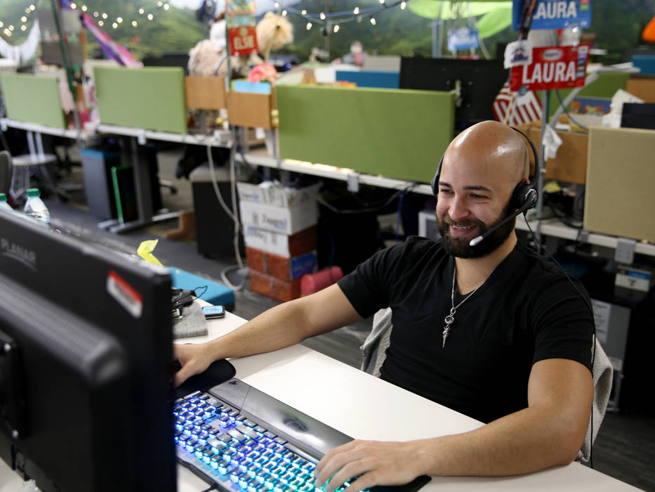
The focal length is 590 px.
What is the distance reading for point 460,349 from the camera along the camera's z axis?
1.22 m

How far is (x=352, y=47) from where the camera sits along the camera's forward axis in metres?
11.9

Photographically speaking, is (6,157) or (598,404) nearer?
(598,404)

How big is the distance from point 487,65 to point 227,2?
4.78 feet

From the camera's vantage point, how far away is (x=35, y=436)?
63 centimetres

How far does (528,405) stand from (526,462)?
6.6 inches

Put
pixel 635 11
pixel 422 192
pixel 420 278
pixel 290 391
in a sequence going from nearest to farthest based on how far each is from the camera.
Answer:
pixel 290 391 → pixel 420 278 → pixel 422 192 → pixel 635 11

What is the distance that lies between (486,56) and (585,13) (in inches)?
238

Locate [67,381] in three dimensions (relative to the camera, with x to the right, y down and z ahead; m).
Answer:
(-0.23, 0.12, 0.53)

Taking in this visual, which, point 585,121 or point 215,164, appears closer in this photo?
point 585,121

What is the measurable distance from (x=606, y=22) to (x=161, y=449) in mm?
13305

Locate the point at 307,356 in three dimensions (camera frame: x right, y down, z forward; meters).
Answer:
(-0.04, 0.24, 1.29)

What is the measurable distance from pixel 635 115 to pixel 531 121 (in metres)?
0.50

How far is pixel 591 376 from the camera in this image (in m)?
1.03

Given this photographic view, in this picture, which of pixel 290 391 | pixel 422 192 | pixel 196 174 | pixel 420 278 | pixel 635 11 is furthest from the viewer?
pixel 635 11

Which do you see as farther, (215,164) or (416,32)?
(416,32)

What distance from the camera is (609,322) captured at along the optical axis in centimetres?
222

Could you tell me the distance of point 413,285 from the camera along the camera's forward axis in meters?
1.37

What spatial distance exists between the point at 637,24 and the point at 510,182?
12.3 m

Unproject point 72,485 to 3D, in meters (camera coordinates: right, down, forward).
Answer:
(-0.26, 0.24, 0.59)

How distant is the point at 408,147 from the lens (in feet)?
8.74

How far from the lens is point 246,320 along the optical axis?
1.49 m

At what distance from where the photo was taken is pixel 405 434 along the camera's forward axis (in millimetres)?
1006
